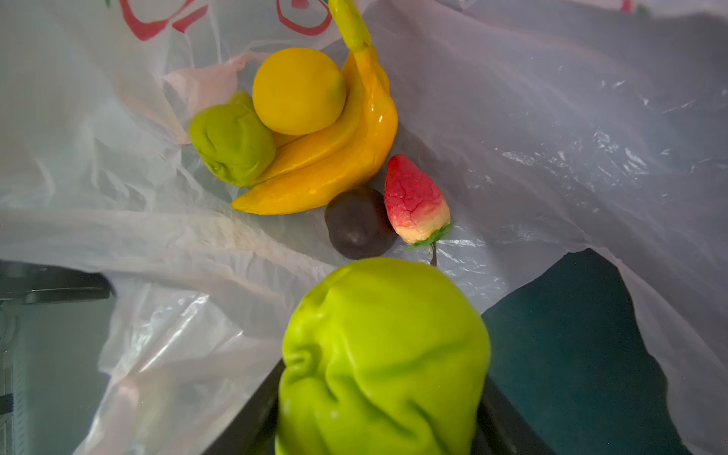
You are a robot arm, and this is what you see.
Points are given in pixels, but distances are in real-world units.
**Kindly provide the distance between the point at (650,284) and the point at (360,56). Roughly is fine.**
24 centimetres

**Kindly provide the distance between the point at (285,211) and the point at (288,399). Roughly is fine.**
20 centimetres

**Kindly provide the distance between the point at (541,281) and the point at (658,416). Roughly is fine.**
9 centimetres

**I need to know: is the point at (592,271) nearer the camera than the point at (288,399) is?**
Nope

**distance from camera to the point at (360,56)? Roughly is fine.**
17 centimetres

